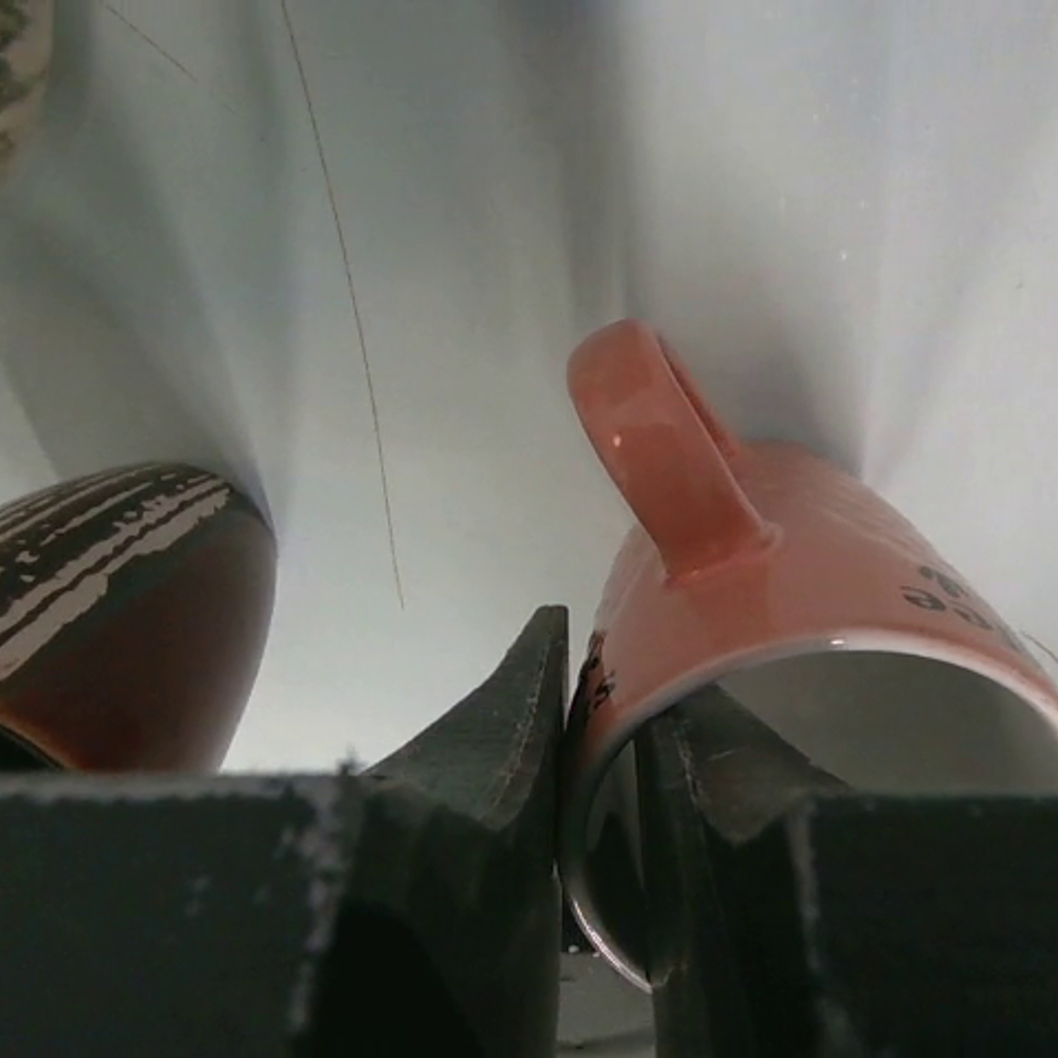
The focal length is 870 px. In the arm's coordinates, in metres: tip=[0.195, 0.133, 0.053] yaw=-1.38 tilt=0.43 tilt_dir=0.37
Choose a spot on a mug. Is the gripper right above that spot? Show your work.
Mug: pixel (770, 583)
Where the gripper would land: (622, 527)
Offset right in the picture ≈ 0.024 m
Offset up in the picture ≈ 0.029 m, after correcting for the viewing angle (in raw pixels, the point is below the landing spot)
Picture right, in the arm's axes = (cos(yaw), sin(yaw)) = (cos(-1.38), sin(-1.38)) = (0.190, -0.982)
Picture up, in the arm's axes = (-sin(yaw), cos(yaw)) = (0.982, 0.190)
Move = offset right × picture right + offset up × picture up = 0.024 × (0.190, -0.982) + 0.029 × (0.982, 0.190) = (0.033, -0.018) m
New position = tip + move = (0.195, 0.133) + (0.033, -0.018) = (0.228, 0.115) m
Distance to move = √(0.033² + (-0.018)²) = 0.038 m
Lined up (within 0.02 m)? 0.038 ≥ 0.02, so no
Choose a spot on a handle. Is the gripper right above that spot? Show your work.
Handle: pixel (657, 435)
Where the gripper would land: (622, 527)
Offset right in the picture ≈ 0.010 m
Offset up in the picture ≈ 0.046 m
Picture right, in the arm's axes = (cos(yaw), sin(yaw)) = (cos(-1.38), sin(-1.38)) = (0.190, -0.982)
Picture up, in the arm's axes = (-sin(yaw), cos(yaw)) = (0.982, 0.190)
Move = offset right × picture right + offset up × picture up = 0.010 × (0.190, -0.982) + 0.046 × (0.982, 0.190) = (0.047, -0.001) m
New position = tip + move = (0.195, 0.133) + (0.047, -0.001) = (0.242, 0.132) m
Distance to move = √(0.047² + (-0.001)²) = 0.047 m
Lined up (within 0.02 m)? 0.047 ≥ 0.02, so no
